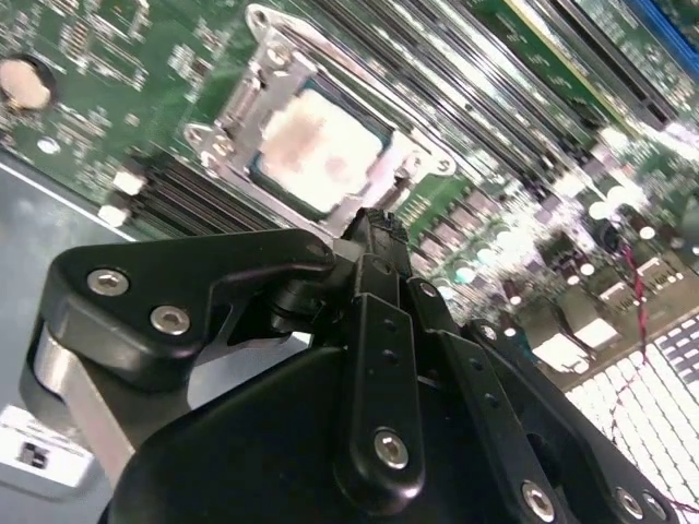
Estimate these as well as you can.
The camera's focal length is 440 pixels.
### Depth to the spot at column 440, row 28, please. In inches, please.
6.2 inches

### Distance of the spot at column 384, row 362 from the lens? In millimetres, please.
79 millimetres

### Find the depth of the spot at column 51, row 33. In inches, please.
6.6 inches

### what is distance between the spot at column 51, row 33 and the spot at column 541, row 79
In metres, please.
0.191 metres

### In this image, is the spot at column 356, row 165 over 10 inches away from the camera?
no

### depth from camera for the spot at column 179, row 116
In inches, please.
7.2 inches

